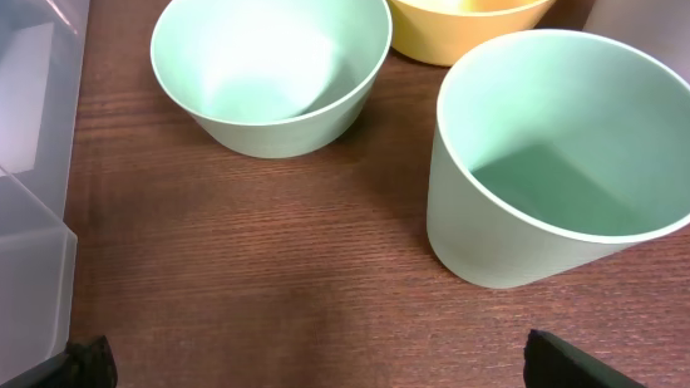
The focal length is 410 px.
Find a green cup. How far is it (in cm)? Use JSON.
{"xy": [572, 171], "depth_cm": 16.6}
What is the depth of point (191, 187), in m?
0.219
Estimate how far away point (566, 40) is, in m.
0.134
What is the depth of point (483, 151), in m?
0.180
